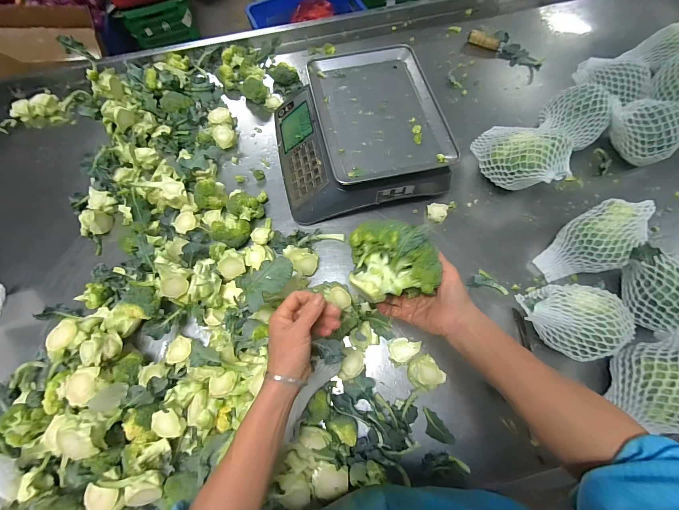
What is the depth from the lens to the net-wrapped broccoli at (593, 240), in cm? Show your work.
Edge pixels: (540, 272), (655, 205)
Actual span across the line of sight: about 24.3 cm
Apparent span = sqrt((655 - 540)^2 + (272 - 205)^2) = 133 px
Focal length: about 290 px
Distance from the camera = focal length * actual span / apparent span = 290 * 24.3 / 133 = 53.0 cm
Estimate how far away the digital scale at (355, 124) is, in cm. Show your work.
Edge pixels: (278, 157), (446, 120)
Actual span across the line of sight: about 36.6 cm
Apparent span = sqrt((446 - 278)^2 + (157 - 120)^2) = 172 px
Distance from the camera = focal length * actual span / apparent span = 290 * 36.6 / 172 = 61.7 cm
